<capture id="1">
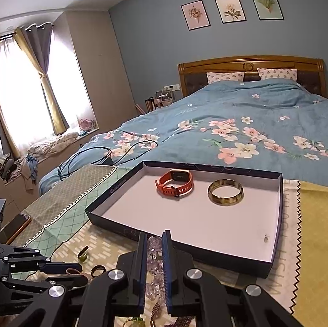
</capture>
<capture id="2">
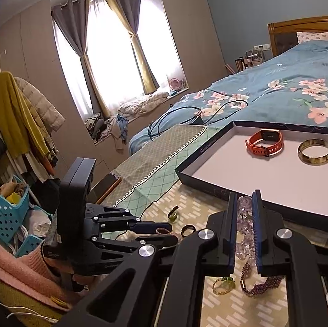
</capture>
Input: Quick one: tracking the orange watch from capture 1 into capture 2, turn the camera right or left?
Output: right
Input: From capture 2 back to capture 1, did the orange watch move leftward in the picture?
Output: yes
